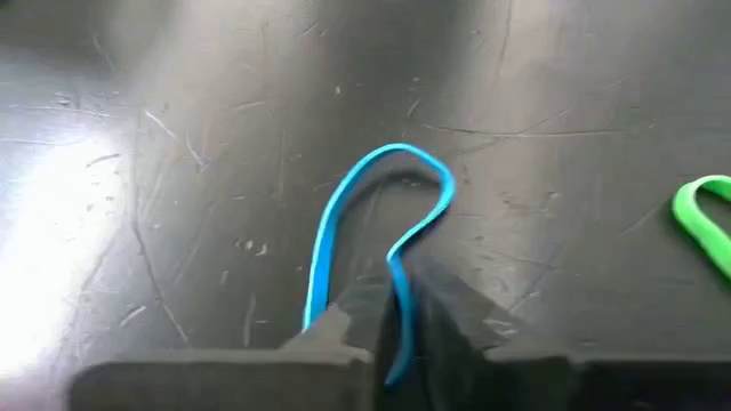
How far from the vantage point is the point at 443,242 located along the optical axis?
88 millimetres

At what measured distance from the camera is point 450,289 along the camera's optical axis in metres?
0.08

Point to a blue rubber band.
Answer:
[377,206]

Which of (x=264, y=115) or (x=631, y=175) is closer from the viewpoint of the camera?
(x=631, y=175)

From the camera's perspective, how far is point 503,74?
0.10 meters

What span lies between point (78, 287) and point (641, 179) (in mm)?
154

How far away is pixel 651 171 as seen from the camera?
0.09 meters

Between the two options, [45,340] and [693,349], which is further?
[45,340]

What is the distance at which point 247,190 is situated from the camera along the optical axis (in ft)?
0.35

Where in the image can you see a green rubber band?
(705, 220)

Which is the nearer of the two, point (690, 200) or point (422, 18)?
point (690, 200)

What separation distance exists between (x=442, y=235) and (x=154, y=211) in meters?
0.08

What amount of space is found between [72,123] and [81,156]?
0.01 m

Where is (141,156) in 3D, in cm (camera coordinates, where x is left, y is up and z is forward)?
(7.2, 1.6, 11.6)

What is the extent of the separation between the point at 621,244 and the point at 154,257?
0.12 m

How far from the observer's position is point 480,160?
3.74 inches

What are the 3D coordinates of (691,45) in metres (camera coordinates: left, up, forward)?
(-0.084, 0.043, 0.095)

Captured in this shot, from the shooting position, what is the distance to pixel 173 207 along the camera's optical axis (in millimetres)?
109

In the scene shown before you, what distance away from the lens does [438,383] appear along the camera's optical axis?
8.1 centimetres
